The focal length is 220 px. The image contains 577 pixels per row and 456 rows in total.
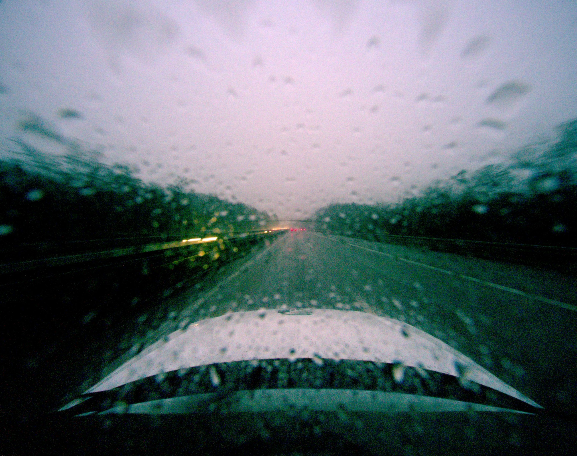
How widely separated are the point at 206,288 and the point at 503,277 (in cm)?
850

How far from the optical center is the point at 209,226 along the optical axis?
62.6 ft

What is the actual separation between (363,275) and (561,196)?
4489 centimetres

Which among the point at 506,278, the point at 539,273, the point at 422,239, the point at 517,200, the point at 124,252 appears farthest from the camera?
the point at 517,200

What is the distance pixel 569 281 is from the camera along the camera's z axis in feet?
19.1

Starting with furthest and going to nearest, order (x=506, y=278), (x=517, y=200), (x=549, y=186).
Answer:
(x=549, y=186) → (x=517, y=200) → (x=506, y=278)

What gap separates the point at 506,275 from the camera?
21.5ft

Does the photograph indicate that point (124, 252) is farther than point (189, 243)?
No

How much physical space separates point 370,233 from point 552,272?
1650 centimetres

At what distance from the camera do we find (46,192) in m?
30.8

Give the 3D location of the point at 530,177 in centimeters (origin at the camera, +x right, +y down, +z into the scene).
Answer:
(5110, -1035, 4634)

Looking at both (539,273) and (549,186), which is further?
(549,186)

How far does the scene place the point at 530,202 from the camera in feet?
91.6

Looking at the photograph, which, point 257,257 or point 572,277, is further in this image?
point 257,257

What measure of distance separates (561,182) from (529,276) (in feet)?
134

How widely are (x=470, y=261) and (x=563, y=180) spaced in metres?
42.4

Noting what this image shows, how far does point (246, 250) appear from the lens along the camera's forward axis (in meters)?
13.4

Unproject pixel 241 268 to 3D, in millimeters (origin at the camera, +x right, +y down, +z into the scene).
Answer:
(-2009, 1628, 8553)

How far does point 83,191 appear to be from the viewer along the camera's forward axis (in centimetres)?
3637

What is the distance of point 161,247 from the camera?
20.8 ft

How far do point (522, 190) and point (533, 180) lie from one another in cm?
2456

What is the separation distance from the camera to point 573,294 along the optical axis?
15.7 feet

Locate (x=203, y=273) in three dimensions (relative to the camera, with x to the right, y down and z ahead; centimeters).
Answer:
(-298, 153, 721)
